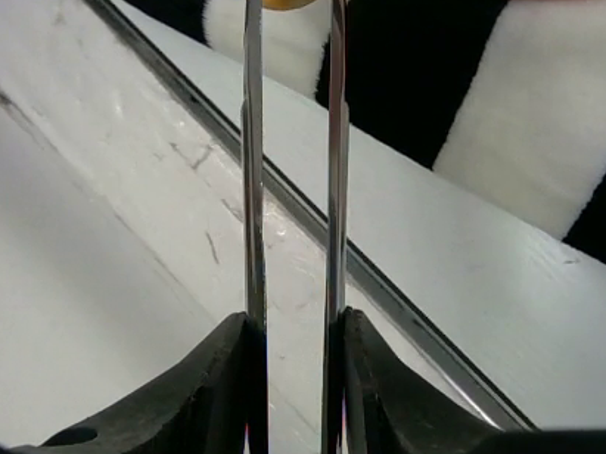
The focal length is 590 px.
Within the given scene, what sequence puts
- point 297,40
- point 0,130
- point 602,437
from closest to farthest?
1. point 602,437
2. point 297,40
3. point 0,130

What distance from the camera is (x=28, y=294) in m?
0.434

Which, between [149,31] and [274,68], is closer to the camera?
[274,68]

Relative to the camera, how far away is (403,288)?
0.899 ft

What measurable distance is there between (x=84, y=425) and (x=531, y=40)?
0.635 ft

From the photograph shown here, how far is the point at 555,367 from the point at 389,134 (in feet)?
0.409

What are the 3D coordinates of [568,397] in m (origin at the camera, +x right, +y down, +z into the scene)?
(0.117, 0.075, 0.250)

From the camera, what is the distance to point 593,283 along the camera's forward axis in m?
0.231

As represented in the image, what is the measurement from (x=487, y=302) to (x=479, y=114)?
8.4 cm

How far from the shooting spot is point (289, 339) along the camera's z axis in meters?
0.316

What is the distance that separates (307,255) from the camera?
295 millimetres

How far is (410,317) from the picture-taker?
278 mm

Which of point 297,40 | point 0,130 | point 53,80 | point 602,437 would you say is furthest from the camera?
point 0,130

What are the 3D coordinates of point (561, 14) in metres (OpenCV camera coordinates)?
(0.089, -0.073, 0.199)

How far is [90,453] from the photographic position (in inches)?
2.39

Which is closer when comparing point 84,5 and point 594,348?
point 594,348

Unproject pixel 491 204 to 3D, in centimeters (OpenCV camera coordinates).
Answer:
(7.6, -0.9, 23.3)

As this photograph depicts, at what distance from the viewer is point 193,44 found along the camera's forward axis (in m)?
0.290

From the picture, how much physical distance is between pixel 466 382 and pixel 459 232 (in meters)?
0.076

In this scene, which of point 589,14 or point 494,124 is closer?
point 589,14

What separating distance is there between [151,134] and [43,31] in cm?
9.2

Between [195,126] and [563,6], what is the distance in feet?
0.594

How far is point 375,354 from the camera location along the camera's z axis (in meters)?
0.107
